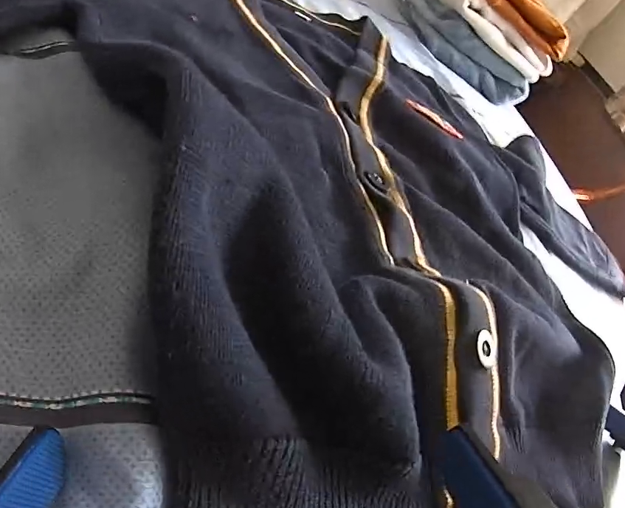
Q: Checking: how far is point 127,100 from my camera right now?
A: Close to 17.2 cm.
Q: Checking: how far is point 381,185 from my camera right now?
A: Close to 24.3 cm.
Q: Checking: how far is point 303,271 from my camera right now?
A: Close to 12.8 cm.
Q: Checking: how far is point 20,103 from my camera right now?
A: Close to 14.8 cm.
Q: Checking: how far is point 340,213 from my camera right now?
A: Close to 21.8 cm.
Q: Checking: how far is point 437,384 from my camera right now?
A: Close to 16.7 cm.
